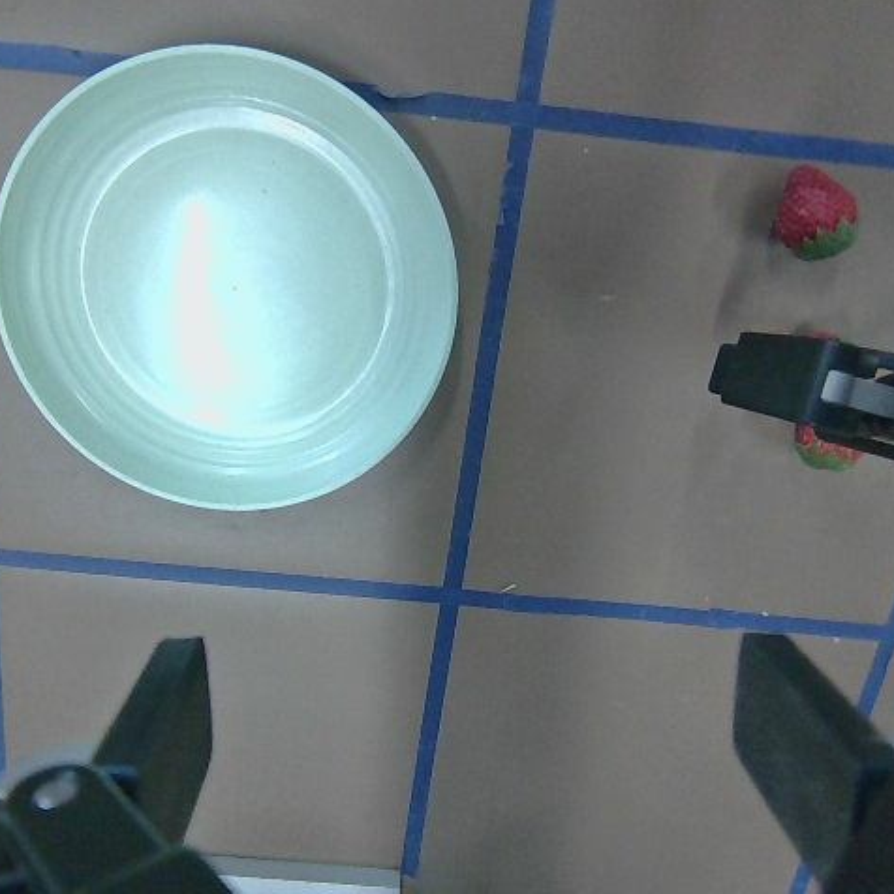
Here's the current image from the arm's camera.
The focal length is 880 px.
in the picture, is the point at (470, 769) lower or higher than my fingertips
lower
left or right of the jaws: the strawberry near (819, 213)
right
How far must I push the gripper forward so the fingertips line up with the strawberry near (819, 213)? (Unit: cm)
23
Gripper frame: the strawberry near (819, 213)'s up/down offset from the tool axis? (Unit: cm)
up: 9
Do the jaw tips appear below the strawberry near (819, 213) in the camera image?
yes
